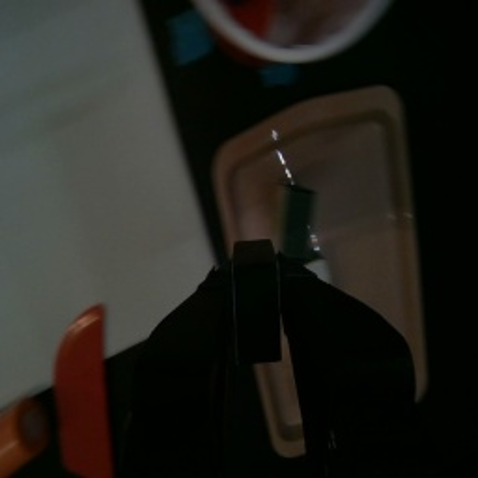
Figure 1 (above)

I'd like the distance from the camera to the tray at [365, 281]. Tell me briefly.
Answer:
Close to 24.5 centimeters.
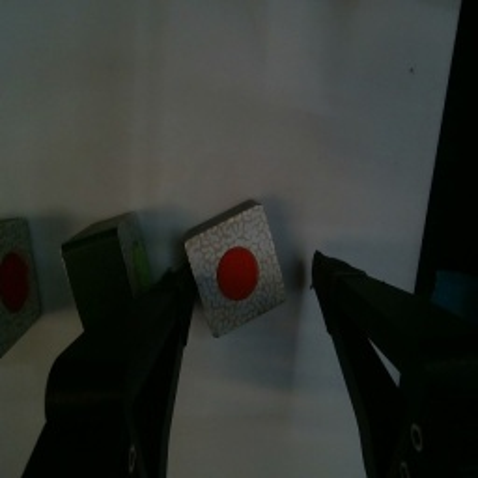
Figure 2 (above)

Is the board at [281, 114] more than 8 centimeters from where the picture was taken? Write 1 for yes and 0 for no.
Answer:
1
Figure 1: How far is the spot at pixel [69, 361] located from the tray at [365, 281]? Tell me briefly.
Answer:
I get 24.5 centimeters.
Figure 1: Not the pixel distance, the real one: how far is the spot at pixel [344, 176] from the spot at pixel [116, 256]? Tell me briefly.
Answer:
The distance is about 18.1 centimeters.
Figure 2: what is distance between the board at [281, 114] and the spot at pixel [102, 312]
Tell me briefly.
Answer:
Around 10.7 centimeters.
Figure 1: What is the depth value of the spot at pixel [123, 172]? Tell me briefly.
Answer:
It's about 21.1 centimeters away.
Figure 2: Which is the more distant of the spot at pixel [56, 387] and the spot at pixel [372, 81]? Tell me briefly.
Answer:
The farther one is the spot at pixel [372, 81].
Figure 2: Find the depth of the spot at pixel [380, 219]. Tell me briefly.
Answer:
16.2 centimeters from the camera.
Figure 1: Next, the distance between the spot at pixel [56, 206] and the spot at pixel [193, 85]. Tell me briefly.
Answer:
I get 11.9 centimeters.
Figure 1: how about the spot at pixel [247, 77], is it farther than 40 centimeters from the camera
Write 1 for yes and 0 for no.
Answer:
0
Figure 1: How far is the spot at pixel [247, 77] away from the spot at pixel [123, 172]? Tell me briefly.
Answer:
10.3 centimeters or so.
